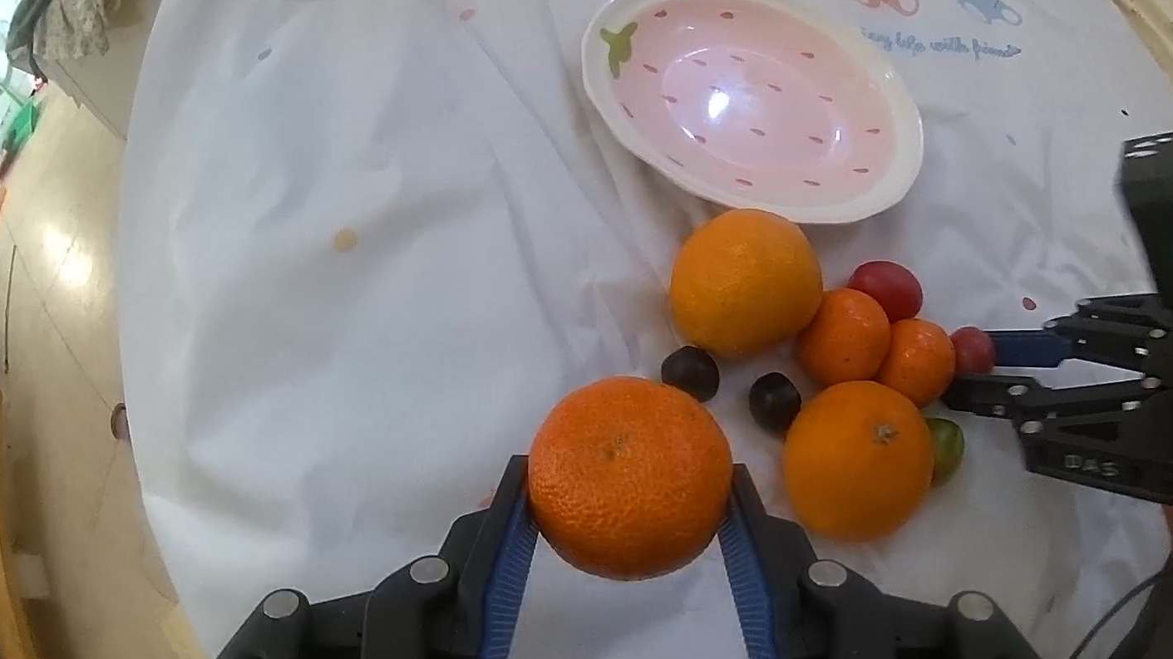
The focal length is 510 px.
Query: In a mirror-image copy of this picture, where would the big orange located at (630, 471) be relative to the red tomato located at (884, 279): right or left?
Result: right
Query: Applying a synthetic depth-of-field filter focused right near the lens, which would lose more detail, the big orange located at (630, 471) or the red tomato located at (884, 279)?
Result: the red tomato
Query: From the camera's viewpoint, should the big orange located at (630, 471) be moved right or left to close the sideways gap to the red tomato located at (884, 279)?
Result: right
